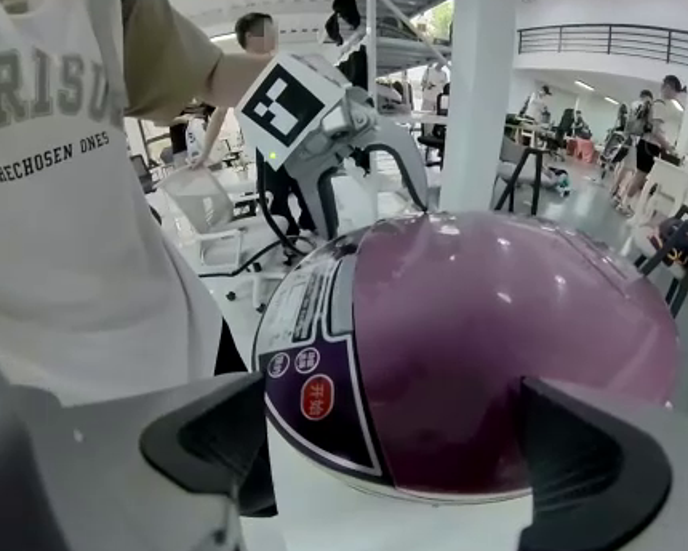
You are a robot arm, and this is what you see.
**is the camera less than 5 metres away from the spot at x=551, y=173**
Yep.

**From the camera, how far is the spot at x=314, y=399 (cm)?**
Maybe 12.1 centimetres.

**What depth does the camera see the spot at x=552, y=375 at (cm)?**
Around 7.2 centimetres.

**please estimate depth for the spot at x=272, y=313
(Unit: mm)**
It's about 190 millimetres away.

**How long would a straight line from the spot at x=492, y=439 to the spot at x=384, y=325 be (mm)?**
About 78 millimetres apart.

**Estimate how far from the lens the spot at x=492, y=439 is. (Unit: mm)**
Estimated at 70 millimetres.

